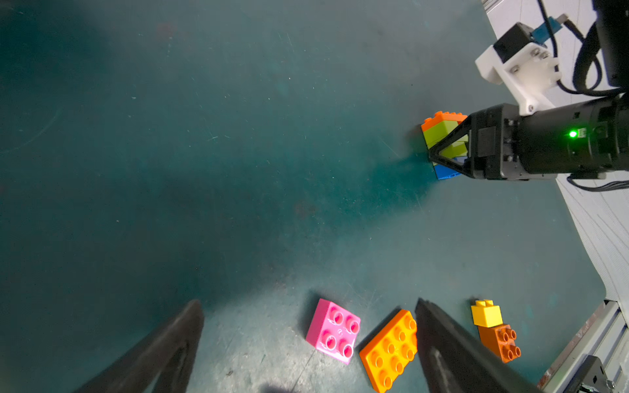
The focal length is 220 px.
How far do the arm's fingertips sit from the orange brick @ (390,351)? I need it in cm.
~14.1 centimeters
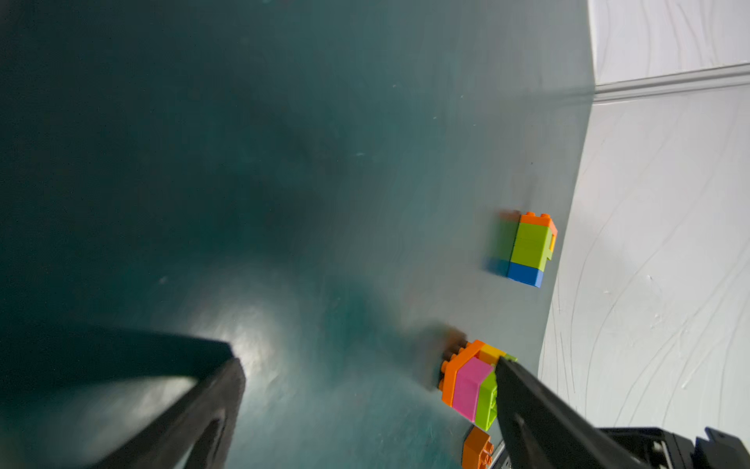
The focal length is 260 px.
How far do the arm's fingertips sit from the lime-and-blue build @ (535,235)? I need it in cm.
~28.5 centimeters
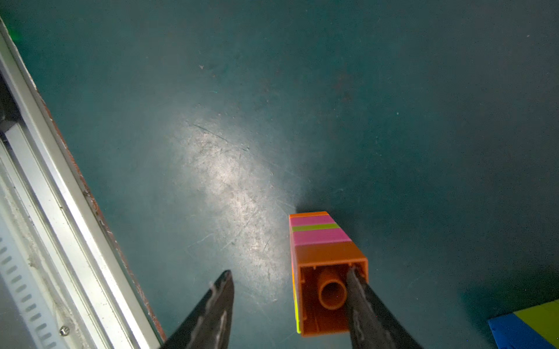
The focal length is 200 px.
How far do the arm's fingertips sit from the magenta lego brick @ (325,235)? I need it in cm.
~3.8 centimeters
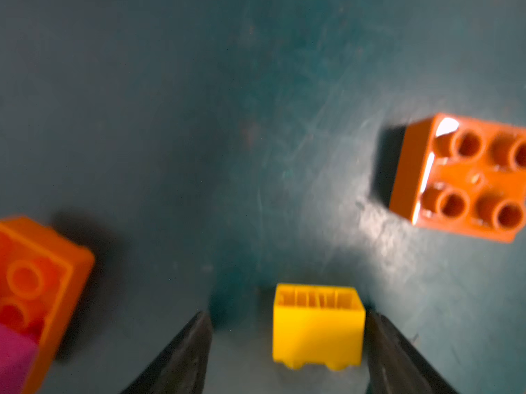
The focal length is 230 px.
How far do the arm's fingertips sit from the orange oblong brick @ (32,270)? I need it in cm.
~9.6 centimeters
